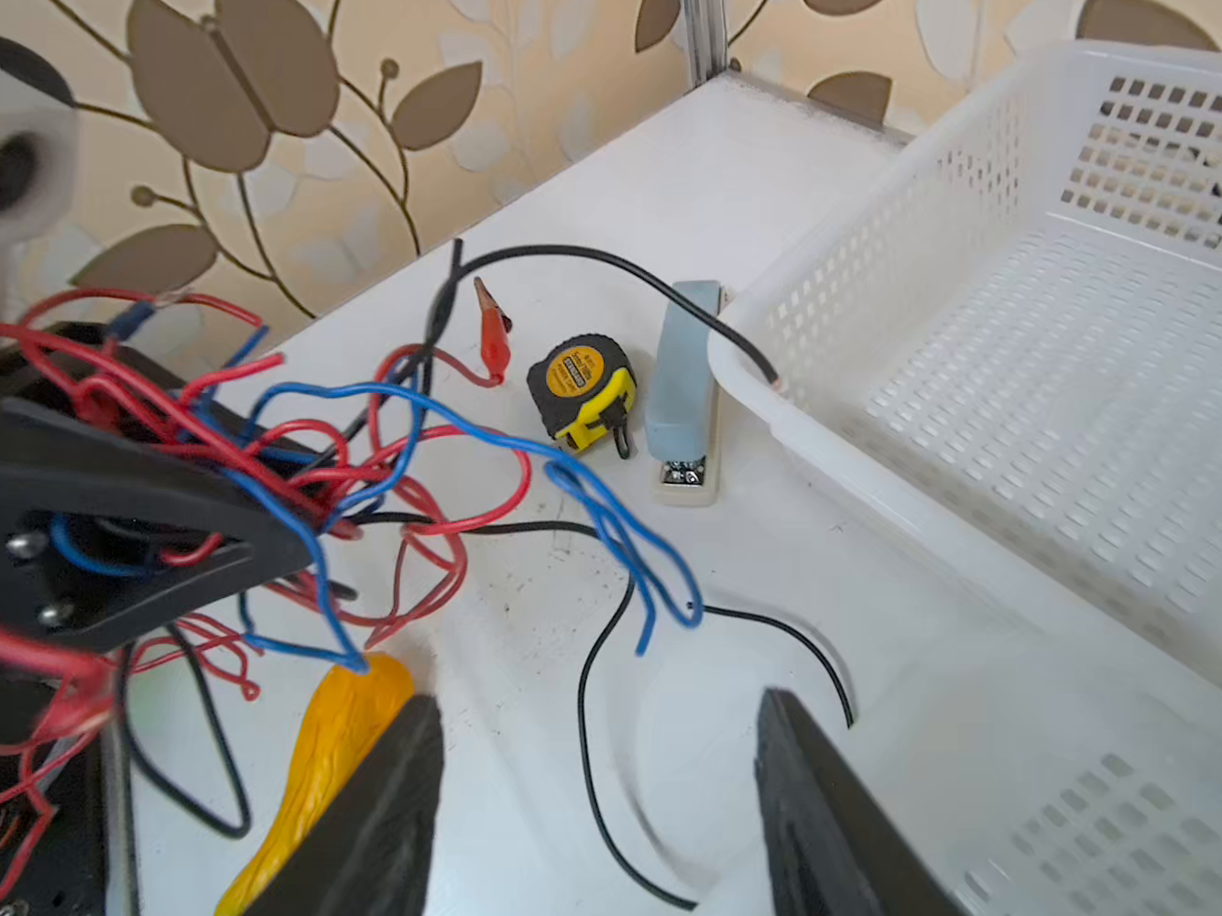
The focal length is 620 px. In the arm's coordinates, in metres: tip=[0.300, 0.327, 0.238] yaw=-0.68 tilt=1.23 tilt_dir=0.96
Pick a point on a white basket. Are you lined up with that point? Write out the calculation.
White basket: at (1110, 341)
Spot straight below the gripper: (698, 897)
Offset right in the picture ≈ 0.277 m
Offset up in the picture ≈ 0.239 m
Picture right, in the arm's axes = (cos(yaw), sin(yaw)) = (cos(-0.68), sin(-0.68)) = (0.778, -0.629)
Picture up, in the arm's axes = (-sin(yaw), cos(yaw)) = (0.629, 0.778)
Move = offset right × picture right + offset up × picture up = 0.277 × (0.778, -0.629) + 0.239 × (0.629, 0.778) = (0.366, 0.012) m
New position = tip + move = (0.300, 0.327) + (0.366, 0.012) = (0.666, 0.339) m
Length of the move = √(0.366² + 0.012²) = 0.366 m
Lined up (within 0.02 m)? 0.366 ≥ 0.02, so no
